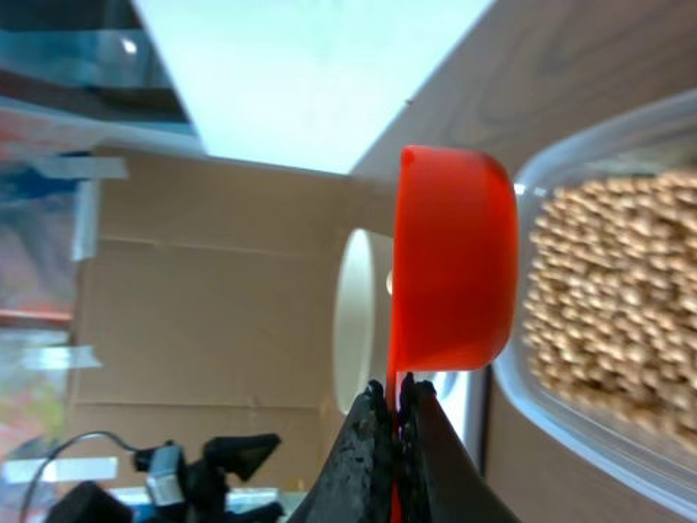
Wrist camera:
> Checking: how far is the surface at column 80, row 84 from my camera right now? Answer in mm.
1097 millimeters.
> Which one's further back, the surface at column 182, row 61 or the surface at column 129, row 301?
The surface at column 129, row 301.
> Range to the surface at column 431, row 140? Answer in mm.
574 millimeters.
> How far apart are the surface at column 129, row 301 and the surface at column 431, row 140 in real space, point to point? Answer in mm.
883 millimeters.
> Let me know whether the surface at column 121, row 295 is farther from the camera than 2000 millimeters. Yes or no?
No.
